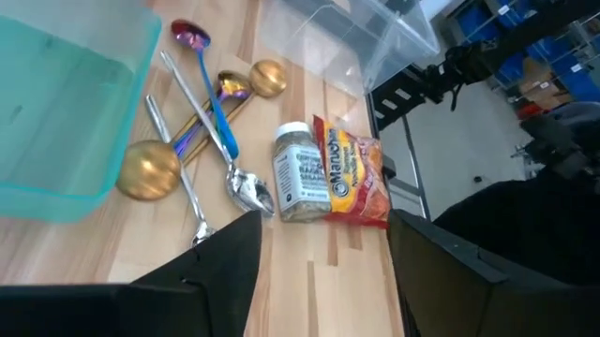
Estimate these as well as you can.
If this photo were turned upside down, which would then appear lower in it: the ramen packet @ (351, 153) or the handle @ (167, 59)?
A) the ramen packet
B) the handle
=> B
If this photo were flipped left-to-right, would the ramen packet @ (351, 153) be to the left or right of the handle @ (167, 59)?
A) left
B) right
=> A
If the ramen packet @ (351, 153) were turned to face toward the handle @ (167, 59), which way would it face in the image, right or left?
A) left
B) right
=> A
